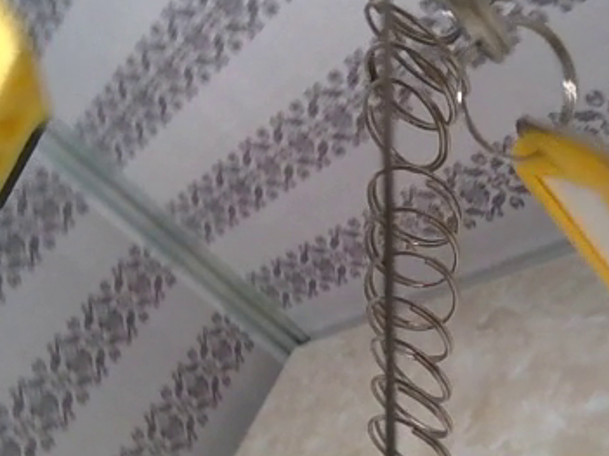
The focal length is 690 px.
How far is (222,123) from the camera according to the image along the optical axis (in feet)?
2.39

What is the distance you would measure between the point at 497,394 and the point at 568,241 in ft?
0.56

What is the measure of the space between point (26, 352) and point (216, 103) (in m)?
0.34

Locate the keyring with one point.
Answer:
[419, 290]

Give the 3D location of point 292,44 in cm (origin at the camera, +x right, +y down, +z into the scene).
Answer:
(-0.9, -16.0, 61.7)

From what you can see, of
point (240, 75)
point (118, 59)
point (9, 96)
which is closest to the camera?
point (9, 96)

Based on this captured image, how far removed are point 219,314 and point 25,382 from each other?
248 mm

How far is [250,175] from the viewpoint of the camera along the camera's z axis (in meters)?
0.77

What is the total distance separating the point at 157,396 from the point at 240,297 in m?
0.17

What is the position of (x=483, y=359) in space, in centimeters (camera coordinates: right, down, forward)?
(15.0, 11.1, 55.5)

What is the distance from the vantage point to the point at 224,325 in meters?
0.91

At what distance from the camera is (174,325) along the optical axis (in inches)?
34.43

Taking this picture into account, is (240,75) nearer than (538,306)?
No

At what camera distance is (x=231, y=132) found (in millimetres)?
731

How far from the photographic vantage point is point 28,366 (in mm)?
765

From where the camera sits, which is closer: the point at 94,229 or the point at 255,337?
the point at 94,229

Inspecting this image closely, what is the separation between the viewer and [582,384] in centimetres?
44.4

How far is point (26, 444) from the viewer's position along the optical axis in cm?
73.6
